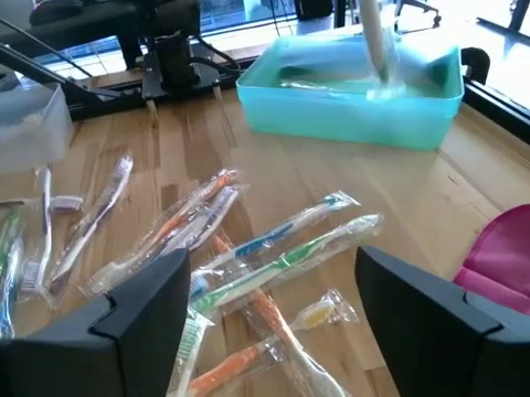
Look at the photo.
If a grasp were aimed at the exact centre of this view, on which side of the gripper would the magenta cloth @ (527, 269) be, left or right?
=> right
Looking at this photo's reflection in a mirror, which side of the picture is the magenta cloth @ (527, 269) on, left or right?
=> left
